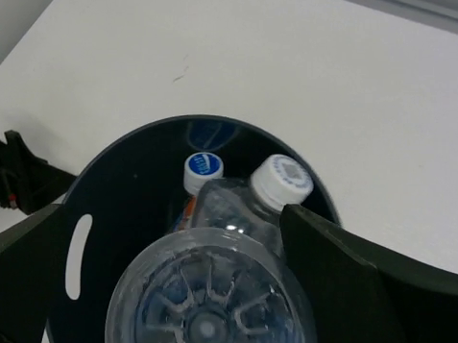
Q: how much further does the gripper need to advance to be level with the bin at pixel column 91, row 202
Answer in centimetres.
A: 7.5
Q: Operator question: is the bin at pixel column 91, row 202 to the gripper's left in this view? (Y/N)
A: Y
